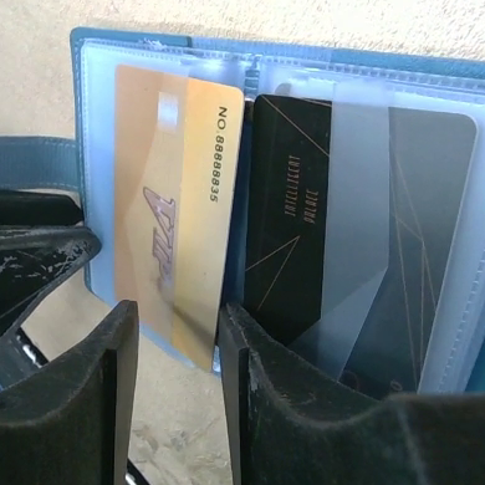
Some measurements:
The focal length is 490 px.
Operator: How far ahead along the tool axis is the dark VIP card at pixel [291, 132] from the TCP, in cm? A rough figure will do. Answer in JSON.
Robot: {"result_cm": 1}
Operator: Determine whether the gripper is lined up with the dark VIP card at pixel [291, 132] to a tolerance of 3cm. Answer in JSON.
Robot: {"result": false}
